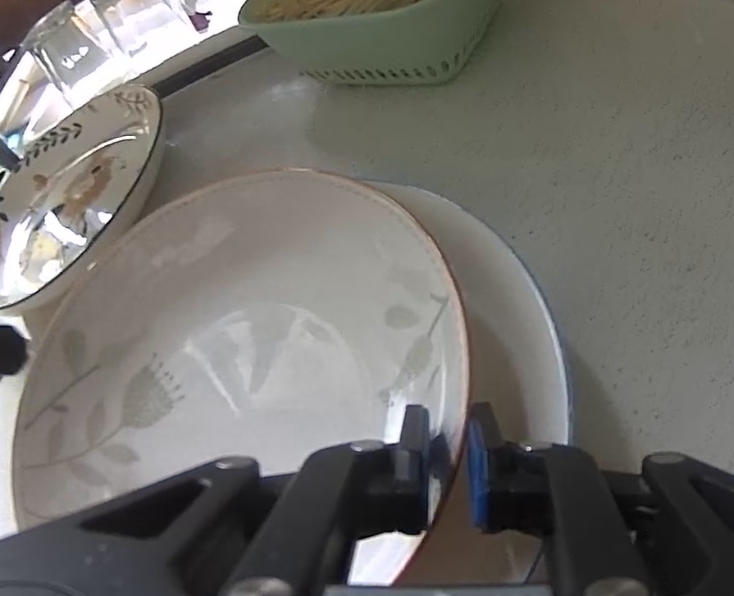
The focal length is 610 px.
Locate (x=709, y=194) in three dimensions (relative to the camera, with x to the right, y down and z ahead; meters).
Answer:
(0.129, -0.039, 0.201)

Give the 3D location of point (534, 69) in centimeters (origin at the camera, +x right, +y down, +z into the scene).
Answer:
(8.1, -11.3, 27.5)

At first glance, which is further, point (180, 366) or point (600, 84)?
point (600, 84)

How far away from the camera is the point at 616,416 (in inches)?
6.91

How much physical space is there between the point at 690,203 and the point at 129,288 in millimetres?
216

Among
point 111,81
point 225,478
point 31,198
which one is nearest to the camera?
point 225,478

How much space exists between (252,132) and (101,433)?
19.8cm

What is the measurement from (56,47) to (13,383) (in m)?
0.28

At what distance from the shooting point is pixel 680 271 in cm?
19.1

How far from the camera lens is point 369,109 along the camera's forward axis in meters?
0.30

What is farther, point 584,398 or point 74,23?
point 74,23

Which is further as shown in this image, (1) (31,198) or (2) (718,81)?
(1) (31,198)

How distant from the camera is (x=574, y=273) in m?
0.21

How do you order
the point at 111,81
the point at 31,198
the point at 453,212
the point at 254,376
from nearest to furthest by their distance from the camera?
1. the point at 453,212
2. the point at 254,376
3. the point at 31,198
4. the point at 111,81

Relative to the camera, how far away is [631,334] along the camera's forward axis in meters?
0.19

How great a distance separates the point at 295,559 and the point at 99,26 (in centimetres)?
47.6

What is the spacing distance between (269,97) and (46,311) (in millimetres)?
187

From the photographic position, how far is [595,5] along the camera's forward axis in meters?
0.28

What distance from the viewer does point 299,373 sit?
0.20m

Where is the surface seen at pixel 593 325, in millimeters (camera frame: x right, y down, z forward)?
(76, 10, 195)

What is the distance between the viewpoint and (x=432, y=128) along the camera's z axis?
278 millimetres

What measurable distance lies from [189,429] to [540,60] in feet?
0.77

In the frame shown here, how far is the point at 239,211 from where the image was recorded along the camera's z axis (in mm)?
209
